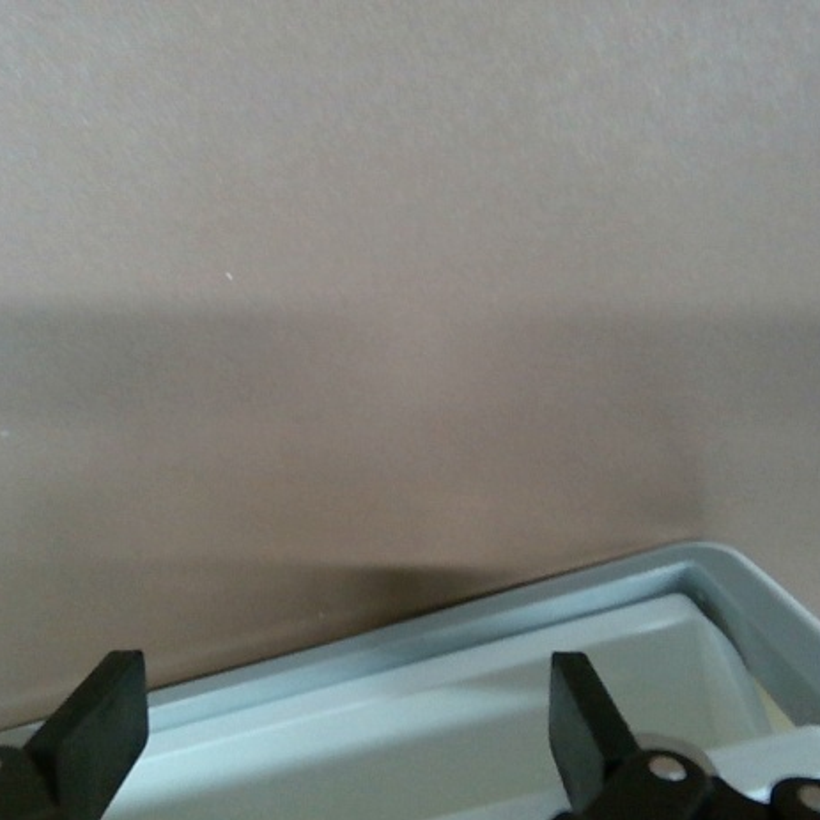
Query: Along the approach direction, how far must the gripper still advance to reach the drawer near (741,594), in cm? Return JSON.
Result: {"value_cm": 1.6}
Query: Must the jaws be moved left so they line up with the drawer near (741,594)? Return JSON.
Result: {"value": false}
